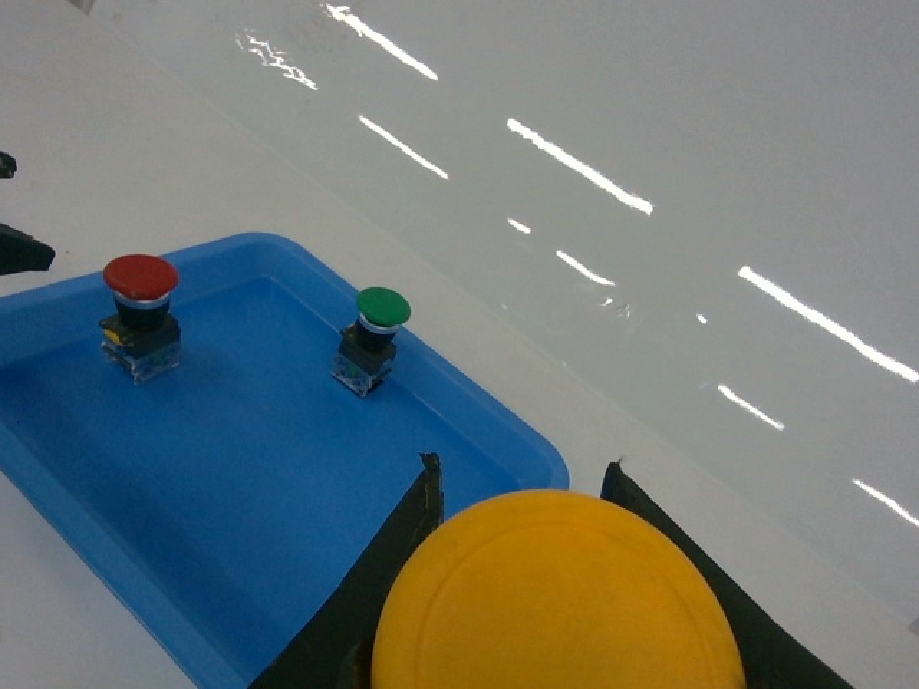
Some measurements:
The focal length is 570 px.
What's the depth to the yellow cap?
The z-distance from the camera to the yellow cap is 0.062 m.
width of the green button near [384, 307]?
A gripper closing on the green button near [384, 307] needs an opening of about 0.035 m.
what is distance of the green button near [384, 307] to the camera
The green button near [384, 307] appears at a camera distance of 0.390 m.
